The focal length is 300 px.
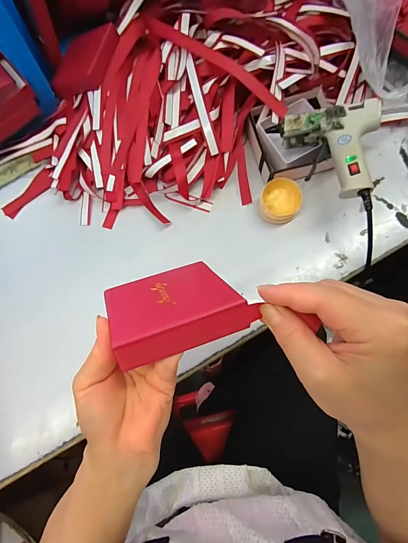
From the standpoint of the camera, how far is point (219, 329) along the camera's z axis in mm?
190

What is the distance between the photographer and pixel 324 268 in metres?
0.412

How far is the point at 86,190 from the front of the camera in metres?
0.452

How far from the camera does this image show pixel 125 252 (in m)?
0.431

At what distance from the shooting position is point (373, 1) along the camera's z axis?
1.380ft

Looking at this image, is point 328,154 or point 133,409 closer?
point 133,409

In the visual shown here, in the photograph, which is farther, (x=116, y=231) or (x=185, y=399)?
(x=185, y=399)

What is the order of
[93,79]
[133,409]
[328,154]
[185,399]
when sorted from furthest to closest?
[185,399], [93,79], [328,154], [133,409]

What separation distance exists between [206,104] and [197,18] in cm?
14.4

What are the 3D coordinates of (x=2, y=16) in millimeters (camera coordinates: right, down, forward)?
(-244, -297, 389)

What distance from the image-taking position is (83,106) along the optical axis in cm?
47.2

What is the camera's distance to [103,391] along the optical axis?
0.619 ft

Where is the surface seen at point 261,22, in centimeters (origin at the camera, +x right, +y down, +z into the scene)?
(7.2, -32.8, 47.3)

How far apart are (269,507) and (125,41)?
61.7 cm

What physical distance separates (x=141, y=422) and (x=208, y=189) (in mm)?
335

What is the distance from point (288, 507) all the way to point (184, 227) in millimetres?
347

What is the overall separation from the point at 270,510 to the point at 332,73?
21.51 inches

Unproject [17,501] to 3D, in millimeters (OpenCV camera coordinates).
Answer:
(-384, 474, 514)

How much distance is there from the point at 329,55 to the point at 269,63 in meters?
0.097

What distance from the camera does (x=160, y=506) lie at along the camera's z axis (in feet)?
1.091

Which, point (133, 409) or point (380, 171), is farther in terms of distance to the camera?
point (380, 171)

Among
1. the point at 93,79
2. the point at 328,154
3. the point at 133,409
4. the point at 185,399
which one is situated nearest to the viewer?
the point at 133,409

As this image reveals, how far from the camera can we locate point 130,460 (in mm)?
190
